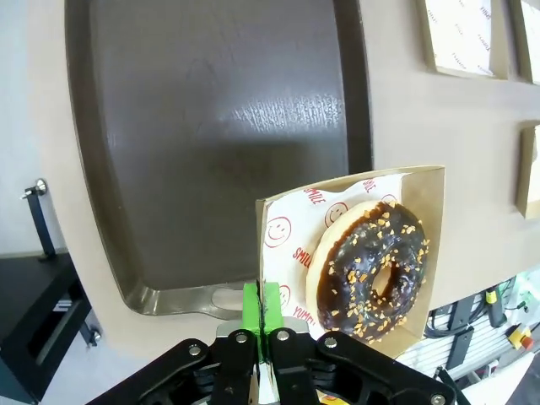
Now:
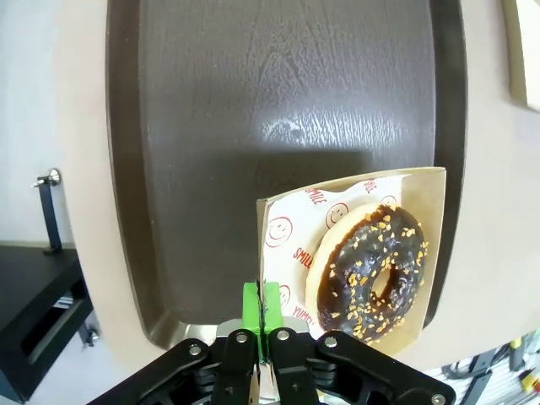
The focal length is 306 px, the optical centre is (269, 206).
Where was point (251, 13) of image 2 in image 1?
[177, 32]
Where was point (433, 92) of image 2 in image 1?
[341, 72]
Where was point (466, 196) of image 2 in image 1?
[389, 159]
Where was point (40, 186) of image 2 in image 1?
[29, 197]
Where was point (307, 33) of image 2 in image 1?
[223, 40]
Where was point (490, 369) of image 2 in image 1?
[470, 326]
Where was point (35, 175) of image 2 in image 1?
[23, 187]
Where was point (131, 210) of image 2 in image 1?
[102, 201]
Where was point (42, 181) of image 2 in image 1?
[30, 192]
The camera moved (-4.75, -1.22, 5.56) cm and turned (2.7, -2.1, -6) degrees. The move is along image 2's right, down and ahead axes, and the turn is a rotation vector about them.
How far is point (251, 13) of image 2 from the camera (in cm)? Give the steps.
Match in image 1: (177, 32)
Lens distortion: too large to triangulate
Depth ~ 20.6 cm
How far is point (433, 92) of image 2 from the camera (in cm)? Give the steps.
Match in image 1: (341, 72)
Lens distortion: too large to triangulate
Depth ~ 22.8 cm
